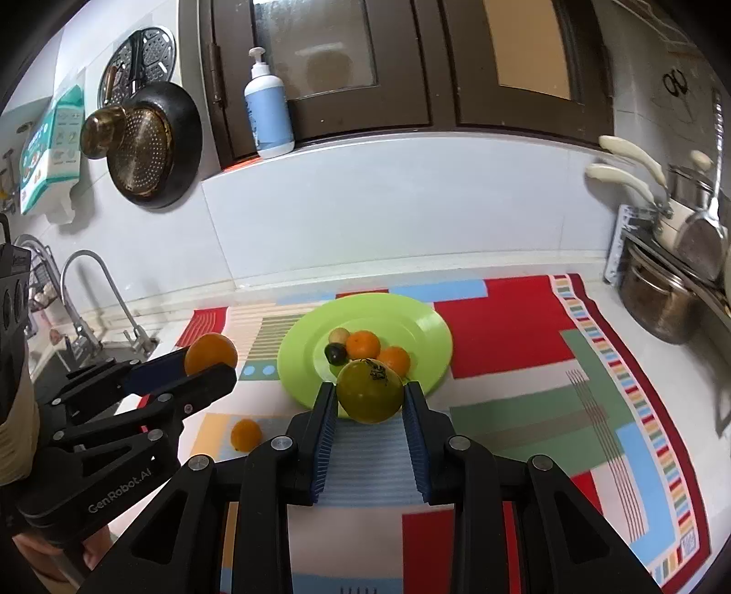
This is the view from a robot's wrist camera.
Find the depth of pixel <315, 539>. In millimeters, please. ~180 millimeters.
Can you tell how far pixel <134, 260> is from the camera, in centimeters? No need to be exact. ~43 centimeters.
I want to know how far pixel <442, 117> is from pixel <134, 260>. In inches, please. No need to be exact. ~25 inches.
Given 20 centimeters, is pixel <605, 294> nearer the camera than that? No.
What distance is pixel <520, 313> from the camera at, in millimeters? ~377 millimeters.
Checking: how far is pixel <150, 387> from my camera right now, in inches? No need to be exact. ~5 inches.
